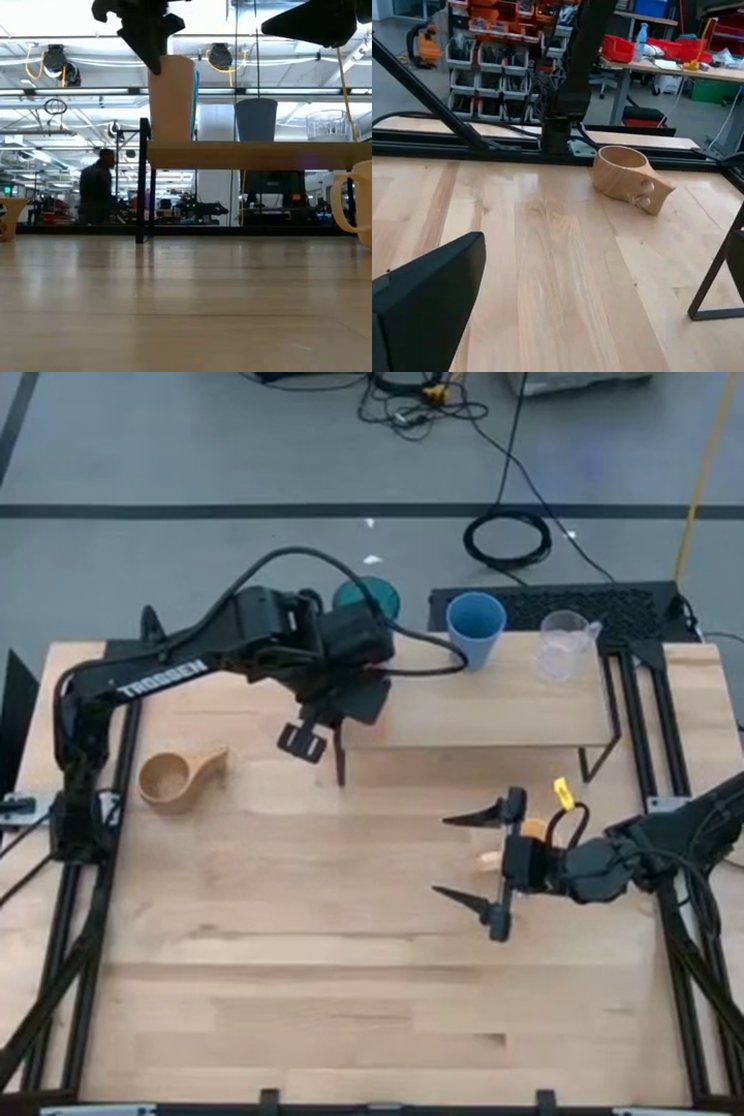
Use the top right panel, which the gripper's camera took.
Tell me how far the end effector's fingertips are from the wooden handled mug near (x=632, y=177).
430 mm.
